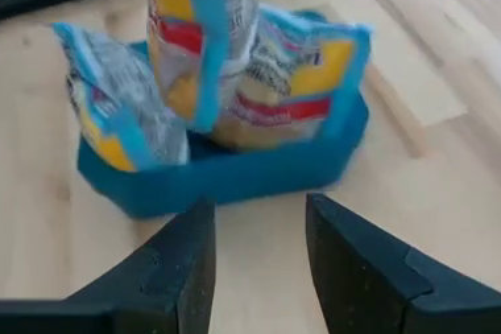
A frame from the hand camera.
Determine how far the end effector tips are from the blue bin at (226, 177). Use cm. Use a full sentence.
Right now, the blue bin at (226, 177) is 17.6 centimeters from the gripper tips.
does the packet at (132, 128) fall within 40 centimeters of gripper tips
Reply YES or NO.
YES
